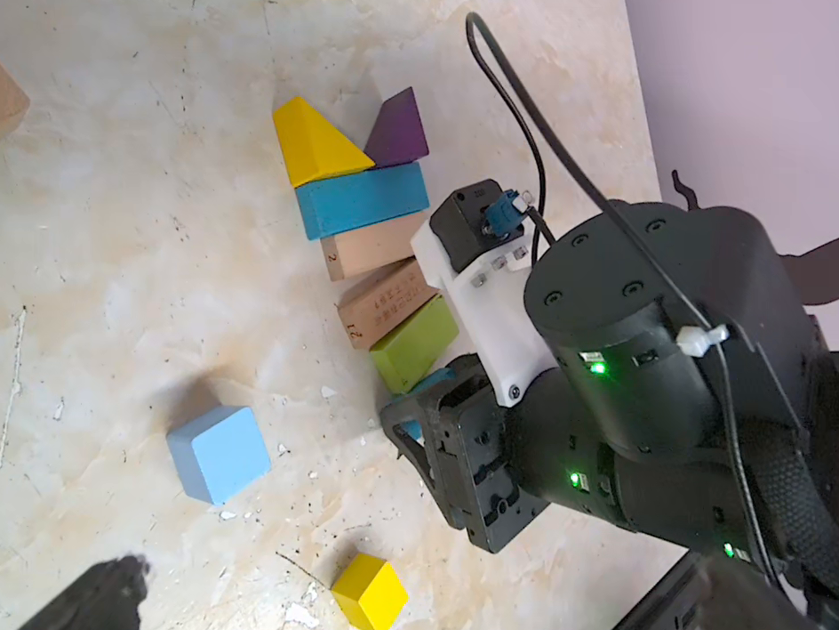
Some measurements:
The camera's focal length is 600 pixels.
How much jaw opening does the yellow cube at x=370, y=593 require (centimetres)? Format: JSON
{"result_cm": 3.6}
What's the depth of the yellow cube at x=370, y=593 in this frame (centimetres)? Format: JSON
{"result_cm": 30.7}
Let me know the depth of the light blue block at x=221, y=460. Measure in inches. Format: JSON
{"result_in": 10.2}
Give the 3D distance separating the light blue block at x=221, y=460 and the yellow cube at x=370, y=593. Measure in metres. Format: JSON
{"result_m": 0.112}
